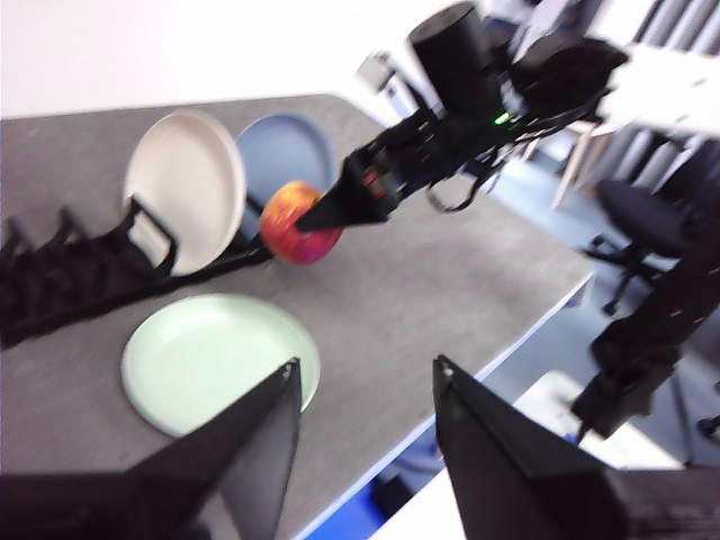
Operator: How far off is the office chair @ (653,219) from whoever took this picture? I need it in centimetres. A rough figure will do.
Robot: 223 cm.
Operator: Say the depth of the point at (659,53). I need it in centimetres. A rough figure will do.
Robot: 42 cm.
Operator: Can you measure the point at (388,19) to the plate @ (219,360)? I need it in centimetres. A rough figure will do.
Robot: 112 cm.
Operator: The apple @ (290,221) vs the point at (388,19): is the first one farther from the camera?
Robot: No.
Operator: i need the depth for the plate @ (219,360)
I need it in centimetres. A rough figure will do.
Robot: 58 cm.
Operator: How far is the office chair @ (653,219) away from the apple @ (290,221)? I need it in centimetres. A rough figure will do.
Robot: 216 cm.
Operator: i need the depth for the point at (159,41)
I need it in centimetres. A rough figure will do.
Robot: 94 cm.
